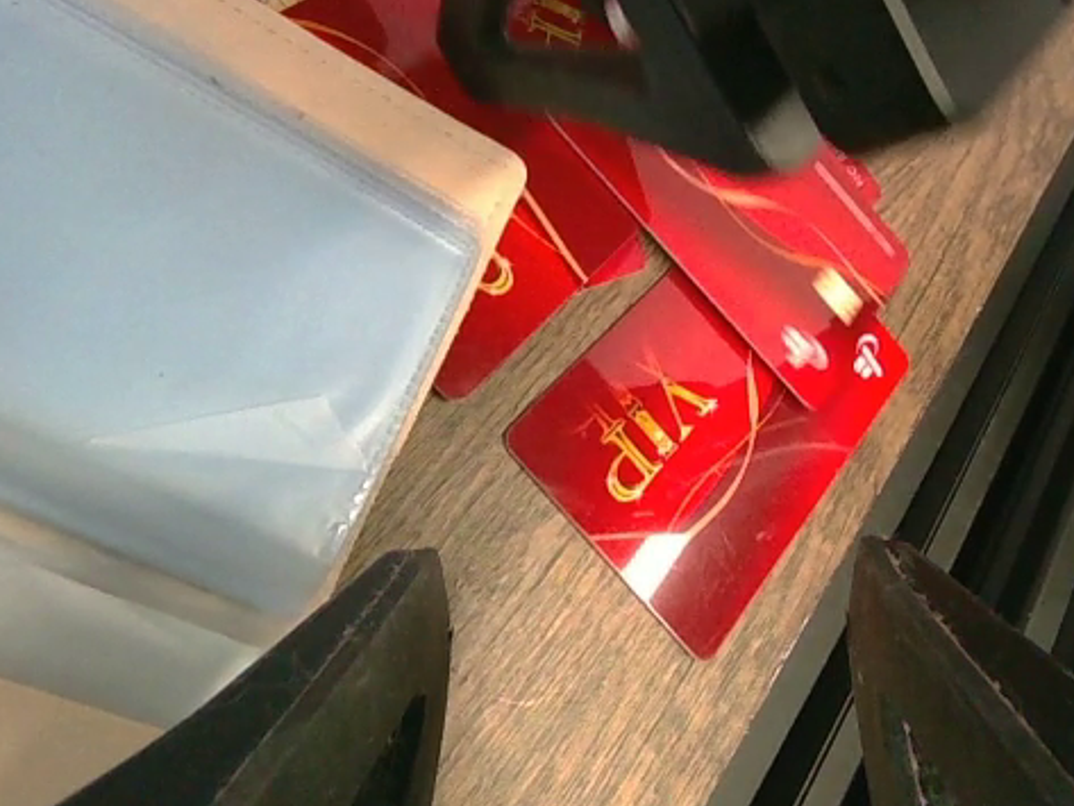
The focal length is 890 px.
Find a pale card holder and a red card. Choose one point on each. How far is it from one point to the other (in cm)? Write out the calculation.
Pale card holder: pixel (198, 244), depth: about 12.3 cm
Red card: pixel (668, 443), depth: about 16.5 cm
Difference across the image: about 7.5 cm
Depth difference = 16.5 - 12.3 = 4.2 cm
Distance = sqrt(difference across the image^2 + depth difference^2) = sqrt(7.5^2 + 4.2^2) = 8.6 cm
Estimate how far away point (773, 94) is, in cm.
10.3
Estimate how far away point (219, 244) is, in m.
0.125
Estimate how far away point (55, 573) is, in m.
0.106
